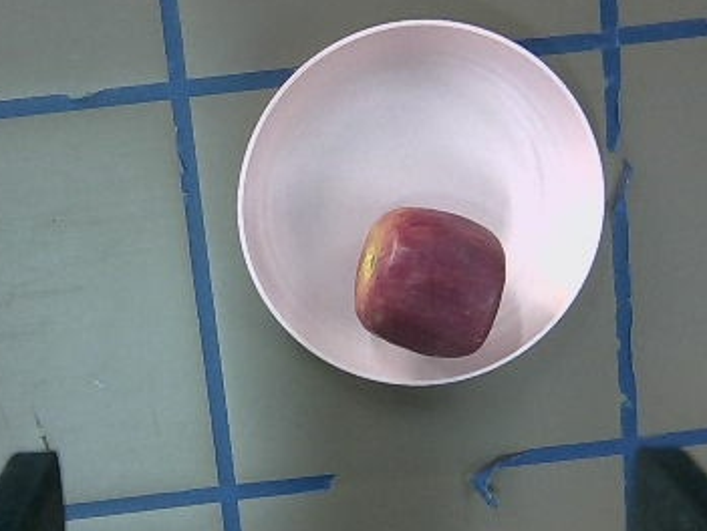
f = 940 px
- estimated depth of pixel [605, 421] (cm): 56.5
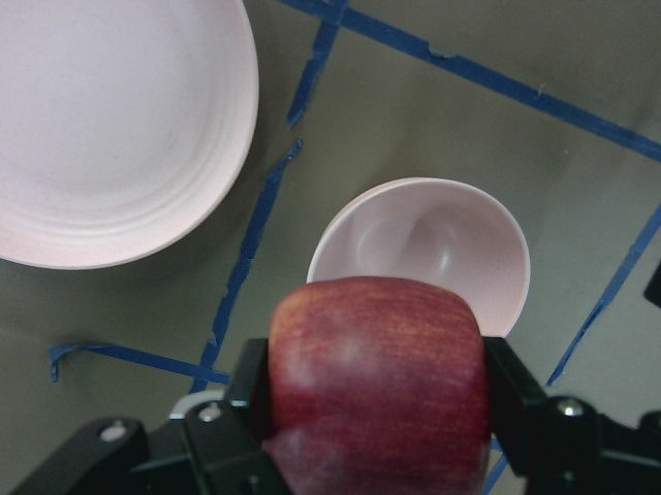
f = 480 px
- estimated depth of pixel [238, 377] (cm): 12.5
